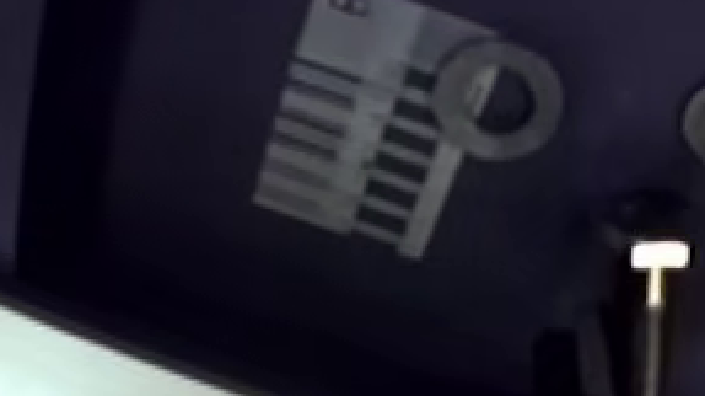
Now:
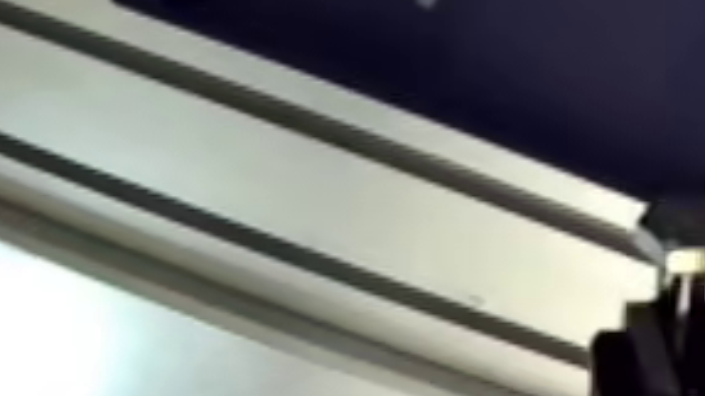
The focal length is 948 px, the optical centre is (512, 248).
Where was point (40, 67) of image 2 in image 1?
out of view
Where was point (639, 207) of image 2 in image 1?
out of view
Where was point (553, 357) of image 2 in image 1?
out of view
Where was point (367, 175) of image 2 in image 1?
out of view
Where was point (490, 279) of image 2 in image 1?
out of view
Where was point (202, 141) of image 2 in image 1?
out of view
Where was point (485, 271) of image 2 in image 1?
out of view
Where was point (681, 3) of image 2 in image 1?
out of view
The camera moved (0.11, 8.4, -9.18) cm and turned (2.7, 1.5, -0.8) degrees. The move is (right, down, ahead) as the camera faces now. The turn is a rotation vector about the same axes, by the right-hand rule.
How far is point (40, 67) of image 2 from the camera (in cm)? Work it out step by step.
Same point in image 1: out of view, so can't triangulate
Depth by eye ≈ 29.5 cm
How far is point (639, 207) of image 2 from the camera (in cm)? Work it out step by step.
Same point in image 1: out of view, so can't triangulate
Depth by eye ≈ 32.0 cm
